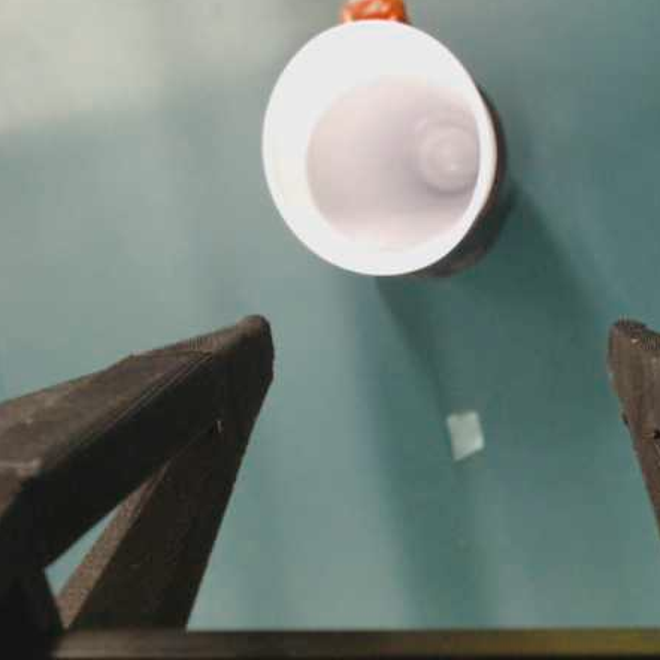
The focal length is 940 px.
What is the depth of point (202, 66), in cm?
39.8
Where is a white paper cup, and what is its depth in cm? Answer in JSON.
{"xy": [380, 138], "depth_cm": 34.3}
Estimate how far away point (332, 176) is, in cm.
32.5
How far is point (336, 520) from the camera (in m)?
0.376
